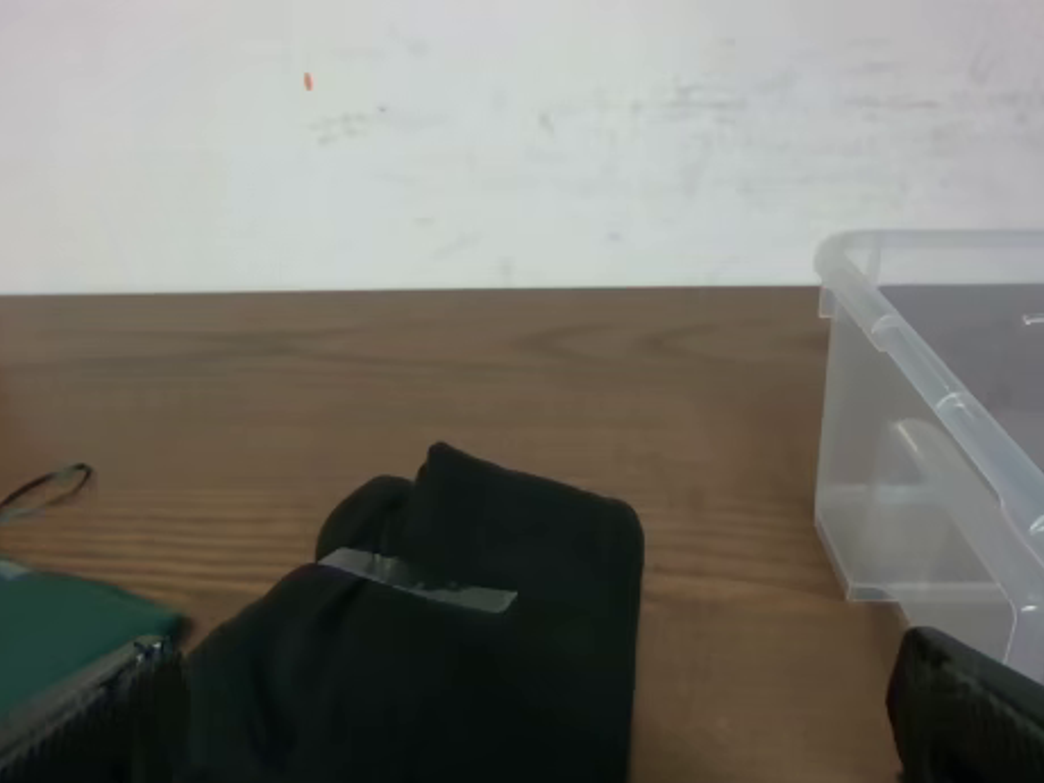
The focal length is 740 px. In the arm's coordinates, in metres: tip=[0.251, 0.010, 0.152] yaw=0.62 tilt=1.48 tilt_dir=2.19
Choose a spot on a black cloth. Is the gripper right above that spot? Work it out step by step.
Black cloth: pixel (389, 702)
Going straight down, the gripper lands: below the picture
Gap right in the picture ≈ -0.042 m
Gap up in the picture ≈ 0.082 m
Picture right, in the arm's axes = (cos(yaw), sin(yaw)) = (cos(0.62), sin(0.62)) = (0.814, 0.581)
Picture up, in the arm's axes = (-sin(yaw), cos(yaw)) = (-0.581, 0.814)
Move = gap right × picture right + gap up × picture up = -0.042 × (0.814, 0.581) + 0.082 × (-0.581, 0.814) = (-0.082, 0.042) m
New position = tip + move = (0.251, 0.010) + (-0.082, 0.042) = (0.169, 0.052) m
Distance to move = √((-0.082)² + 0.042²) = 0.092 m
Lined up (within 0.02 m)? 0.092 ≥ 0.02, so no
